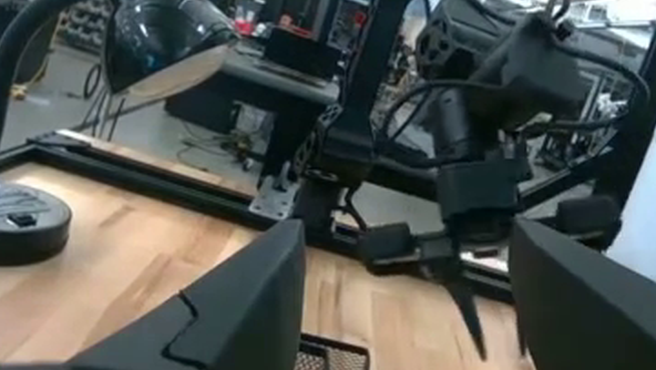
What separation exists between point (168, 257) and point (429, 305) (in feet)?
1.008

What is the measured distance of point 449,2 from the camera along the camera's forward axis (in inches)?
18.76

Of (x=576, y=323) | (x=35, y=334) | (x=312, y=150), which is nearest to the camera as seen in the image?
(x=576, y=323)

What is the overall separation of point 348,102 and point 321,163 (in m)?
0.083

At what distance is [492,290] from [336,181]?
25.5 cm

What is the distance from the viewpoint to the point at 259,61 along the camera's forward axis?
132.6 cm

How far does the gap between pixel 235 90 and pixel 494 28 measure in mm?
832

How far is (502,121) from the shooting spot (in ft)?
1.332

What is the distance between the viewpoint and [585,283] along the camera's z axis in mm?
78

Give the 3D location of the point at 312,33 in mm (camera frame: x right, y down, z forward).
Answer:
(-35, -355, 1366)

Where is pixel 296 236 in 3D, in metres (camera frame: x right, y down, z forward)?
(-0.005, 0.008, 0.100)

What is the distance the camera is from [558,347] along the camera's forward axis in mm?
87

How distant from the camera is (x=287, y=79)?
1223mm

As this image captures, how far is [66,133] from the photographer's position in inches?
35.93

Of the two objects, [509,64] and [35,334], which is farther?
[35,334]

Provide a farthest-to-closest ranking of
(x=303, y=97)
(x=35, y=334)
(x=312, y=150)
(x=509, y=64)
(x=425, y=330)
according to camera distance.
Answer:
(x=303, y=97), (x=312, y=150), (x=425, y=330), (x=35, y=334), (x=509, y=64)

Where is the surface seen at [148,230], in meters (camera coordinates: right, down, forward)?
(-0.208, 0.052, 0.702)

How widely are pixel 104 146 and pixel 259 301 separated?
89.5 centimetres

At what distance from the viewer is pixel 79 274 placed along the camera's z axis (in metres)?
0.567

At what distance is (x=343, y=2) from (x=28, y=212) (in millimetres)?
935

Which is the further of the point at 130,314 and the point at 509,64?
the point at 130,314

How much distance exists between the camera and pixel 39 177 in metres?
0.763

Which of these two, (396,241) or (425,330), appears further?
(425,330)
